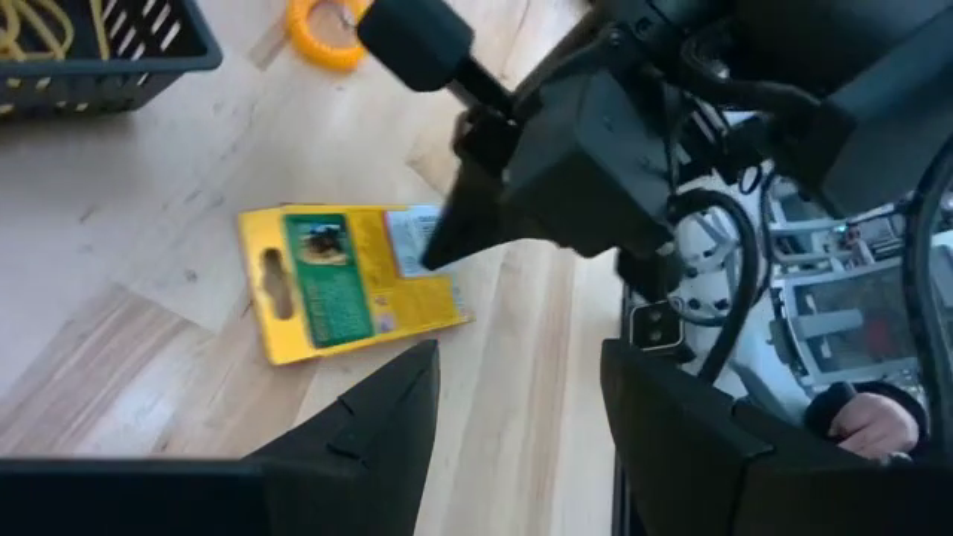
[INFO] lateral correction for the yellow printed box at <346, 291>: left
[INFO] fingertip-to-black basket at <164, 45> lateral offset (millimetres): left 127
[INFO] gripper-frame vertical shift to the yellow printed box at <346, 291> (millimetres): down 31
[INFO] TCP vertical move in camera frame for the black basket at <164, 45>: up
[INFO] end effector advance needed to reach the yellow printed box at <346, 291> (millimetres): 115
